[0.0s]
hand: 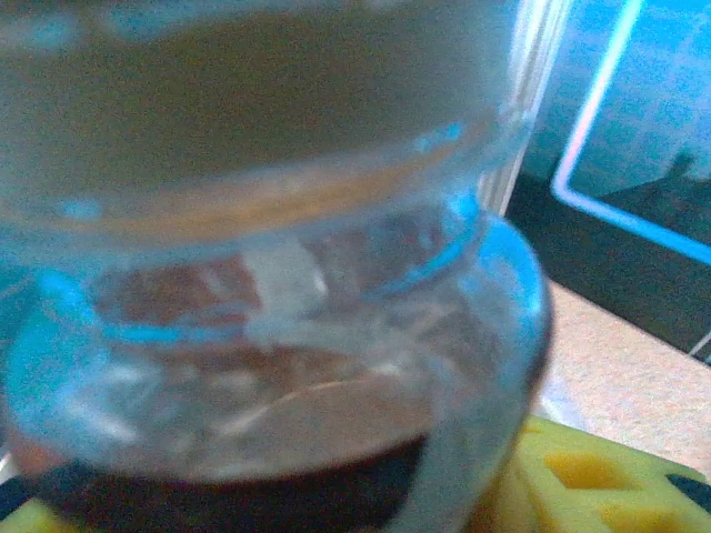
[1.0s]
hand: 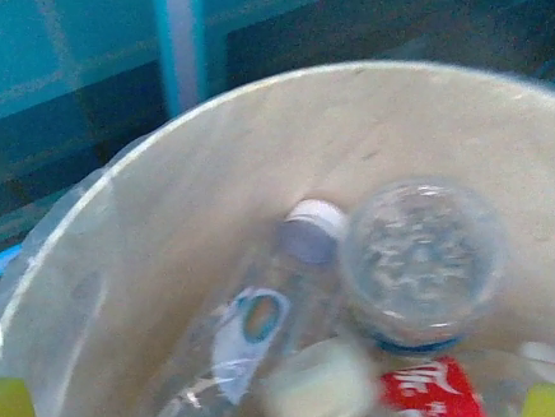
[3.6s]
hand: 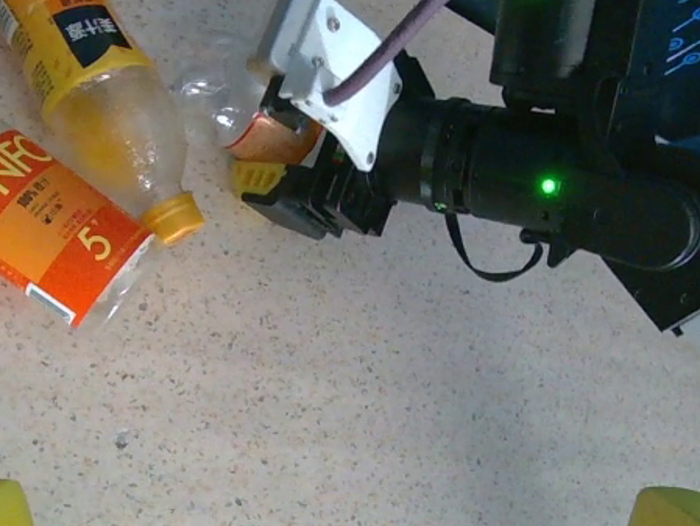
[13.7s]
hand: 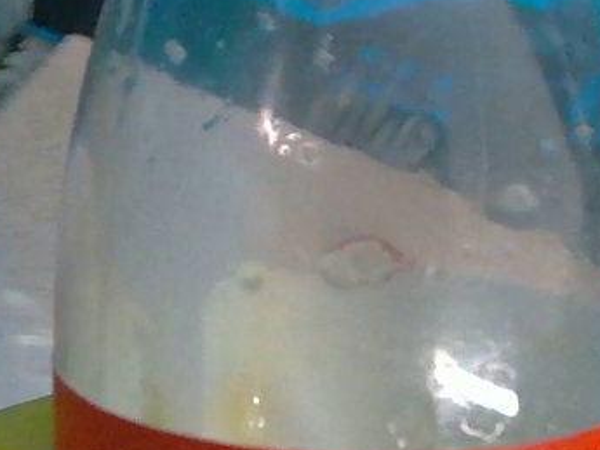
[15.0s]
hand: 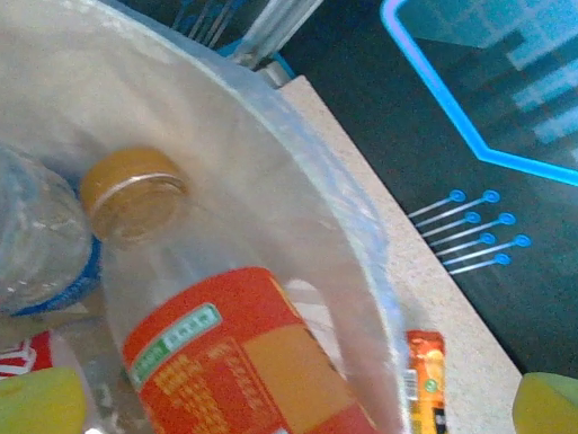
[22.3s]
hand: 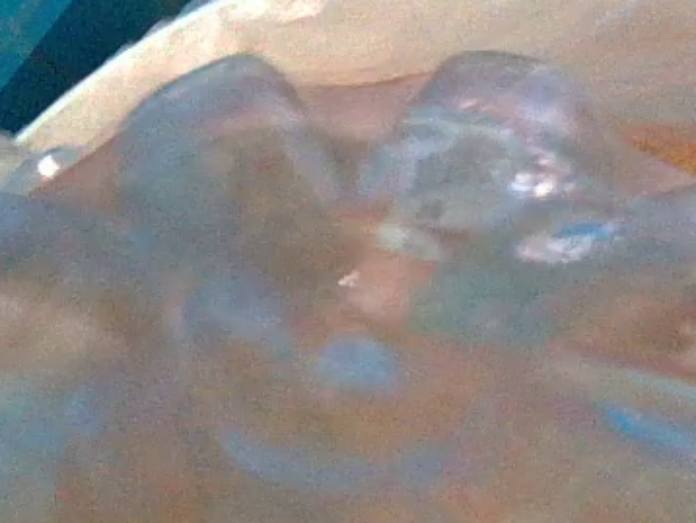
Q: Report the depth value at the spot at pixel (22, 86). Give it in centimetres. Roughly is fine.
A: 21 centimeters.
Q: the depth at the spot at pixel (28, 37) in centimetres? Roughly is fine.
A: 20 centimeters.
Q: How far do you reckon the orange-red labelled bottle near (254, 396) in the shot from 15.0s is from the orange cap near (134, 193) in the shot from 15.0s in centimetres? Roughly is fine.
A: 9 centimeters.
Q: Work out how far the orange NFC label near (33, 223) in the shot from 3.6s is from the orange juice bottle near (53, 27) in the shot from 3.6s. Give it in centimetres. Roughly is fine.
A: 11 centimeters.
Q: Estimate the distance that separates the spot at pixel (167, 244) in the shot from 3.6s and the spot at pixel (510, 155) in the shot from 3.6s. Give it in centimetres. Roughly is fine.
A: 19 centimeters.
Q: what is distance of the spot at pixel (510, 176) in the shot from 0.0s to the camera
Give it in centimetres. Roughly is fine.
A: 60 centimeters.
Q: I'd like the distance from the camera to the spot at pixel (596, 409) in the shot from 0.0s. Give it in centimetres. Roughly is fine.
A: 52 centimeters.
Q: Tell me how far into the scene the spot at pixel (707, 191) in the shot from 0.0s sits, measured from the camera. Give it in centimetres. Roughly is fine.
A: 46 centimeters.
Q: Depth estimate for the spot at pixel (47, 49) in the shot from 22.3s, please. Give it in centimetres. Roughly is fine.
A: 21 centimeters.
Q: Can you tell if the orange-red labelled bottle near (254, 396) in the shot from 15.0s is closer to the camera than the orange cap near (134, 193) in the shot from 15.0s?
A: Yep.
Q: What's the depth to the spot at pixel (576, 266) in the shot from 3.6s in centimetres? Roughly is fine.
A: 58 centimeters.
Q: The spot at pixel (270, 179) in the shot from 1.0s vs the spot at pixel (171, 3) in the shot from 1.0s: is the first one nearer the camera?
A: Nope.
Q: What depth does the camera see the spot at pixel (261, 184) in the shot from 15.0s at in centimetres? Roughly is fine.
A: 17 centimeters.
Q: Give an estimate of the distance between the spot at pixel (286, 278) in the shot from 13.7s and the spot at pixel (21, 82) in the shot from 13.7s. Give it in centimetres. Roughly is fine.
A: 64 centimeters.
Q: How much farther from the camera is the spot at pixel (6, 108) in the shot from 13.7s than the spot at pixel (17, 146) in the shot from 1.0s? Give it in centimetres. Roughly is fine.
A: 42 centimeters.
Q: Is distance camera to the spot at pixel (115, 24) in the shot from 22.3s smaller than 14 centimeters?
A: Nope.
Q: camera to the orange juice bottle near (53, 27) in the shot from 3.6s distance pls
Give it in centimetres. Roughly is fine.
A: 29 centimeters.
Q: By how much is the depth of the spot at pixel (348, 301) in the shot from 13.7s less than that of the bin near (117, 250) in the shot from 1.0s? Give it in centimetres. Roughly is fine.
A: 12 centimeters.
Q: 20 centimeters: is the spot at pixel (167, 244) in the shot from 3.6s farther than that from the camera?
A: Yep.
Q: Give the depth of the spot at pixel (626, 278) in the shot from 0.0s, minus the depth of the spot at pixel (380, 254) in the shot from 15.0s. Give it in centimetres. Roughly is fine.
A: 41 centimeters.
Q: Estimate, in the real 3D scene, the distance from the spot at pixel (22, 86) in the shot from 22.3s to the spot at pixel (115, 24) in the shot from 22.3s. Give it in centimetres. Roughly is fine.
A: 3 centimeters.
